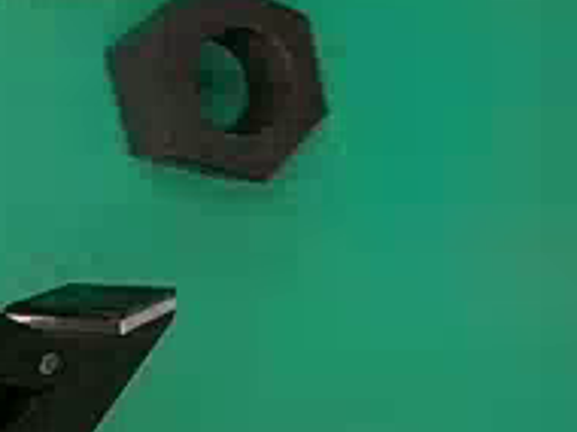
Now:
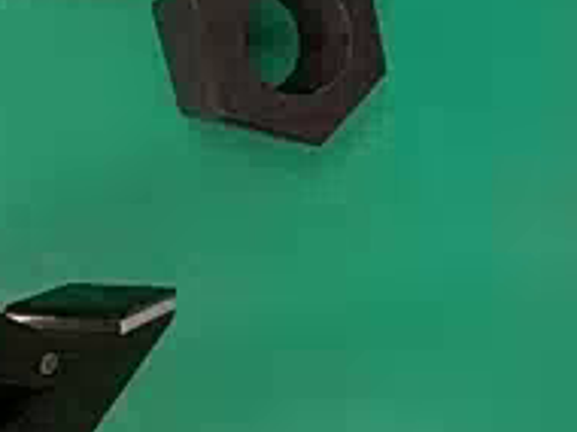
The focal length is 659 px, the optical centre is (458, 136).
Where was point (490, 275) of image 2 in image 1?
[435, 310]
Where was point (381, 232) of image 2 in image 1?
[327, 269]
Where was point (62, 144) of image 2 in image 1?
[14, 186]
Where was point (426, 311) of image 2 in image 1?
[373, 347]
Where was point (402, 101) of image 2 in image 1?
[346, 143]
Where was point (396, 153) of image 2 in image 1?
[341, 193]
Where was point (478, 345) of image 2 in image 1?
[425, 379]
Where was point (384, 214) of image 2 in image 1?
[330, 251]
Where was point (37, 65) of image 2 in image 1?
out of view
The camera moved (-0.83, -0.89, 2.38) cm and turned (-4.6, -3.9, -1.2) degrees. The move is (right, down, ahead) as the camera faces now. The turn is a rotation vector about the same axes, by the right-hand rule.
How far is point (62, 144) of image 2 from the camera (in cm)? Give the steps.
In image 1: (14, 186)
Lens distortion: too large to triangulate
Estimated depth ~ 27.8 cm
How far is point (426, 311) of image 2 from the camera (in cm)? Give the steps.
In image 1: (373, 347)
Lens distortion: small
Corrected for the turn = (373, 347) rotated by (4.6, 3.9, 1.2) degrees = (416, 288)
Parallax in y = 288 - 311 = -23 px
Pixels from centre = 288 - 136 = 152 px
Depth = (focal length * move down - pixels from centre * move ahead) / parallax = (659 * (-0.89) - 152 * 2.38) / (-23) = (-586.51 - 361.76) / (-23) = -948.27 / (-23) = 41.2 cm
